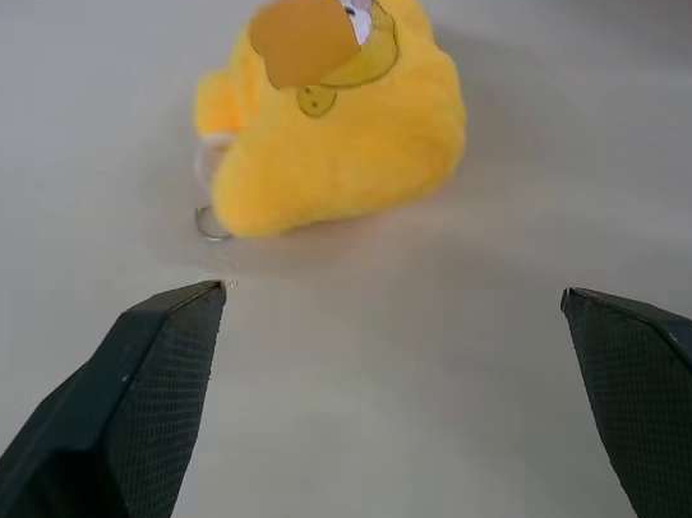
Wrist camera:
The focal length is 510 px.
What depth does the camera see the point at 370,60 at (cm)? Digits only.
16.3
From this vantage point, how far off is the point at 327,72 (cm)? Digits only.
16.4
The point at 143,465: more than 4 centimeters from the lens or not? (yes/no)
yes
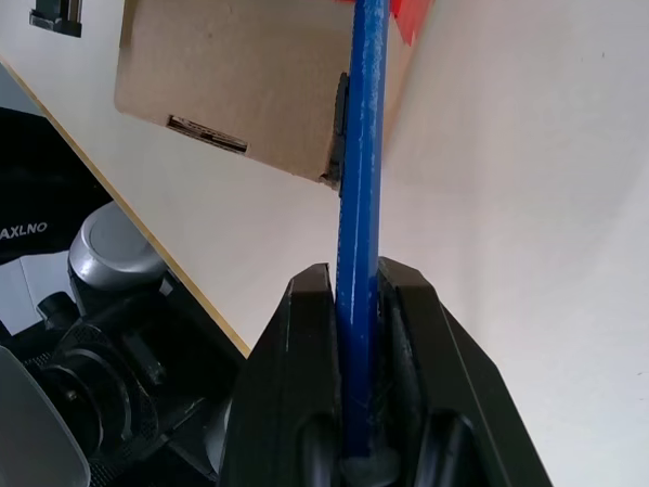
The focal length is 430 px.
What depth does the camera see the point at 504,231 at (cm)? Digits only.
16.8
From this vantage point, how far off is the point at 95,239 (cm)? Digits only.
36.6
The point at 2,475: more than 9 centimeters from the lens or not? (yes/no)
yes
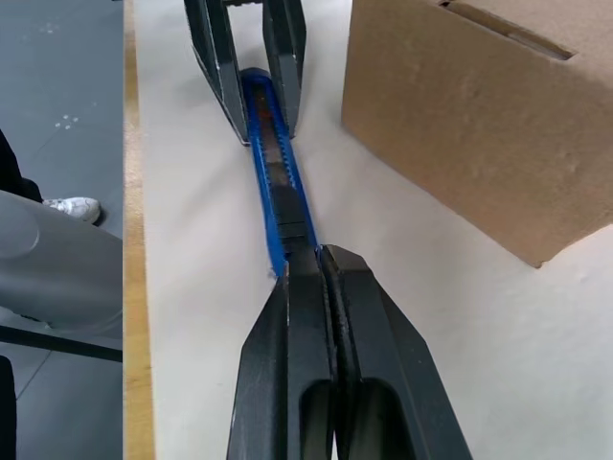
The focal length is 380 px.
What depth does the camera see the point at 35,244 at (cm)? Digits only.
31.5
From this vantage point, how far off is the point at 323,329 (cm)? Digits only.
6.3
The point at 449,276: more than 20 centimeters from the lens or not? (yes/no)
no
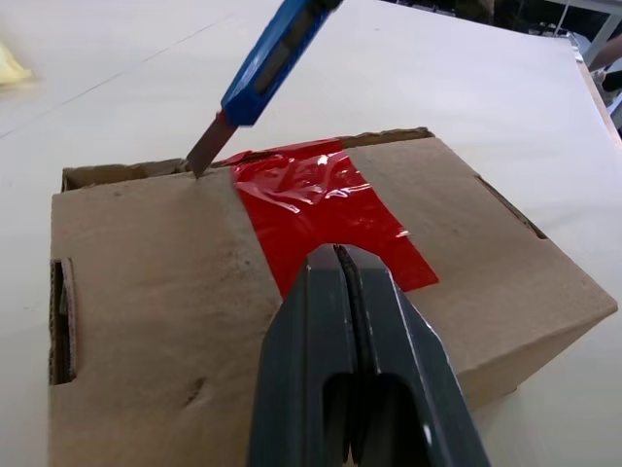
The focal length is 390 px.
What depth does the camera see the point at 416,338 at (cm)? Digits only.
6.2
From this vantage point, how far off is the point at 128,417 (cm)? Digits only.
8.1
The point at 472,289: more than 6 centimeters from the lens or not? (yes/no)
yes
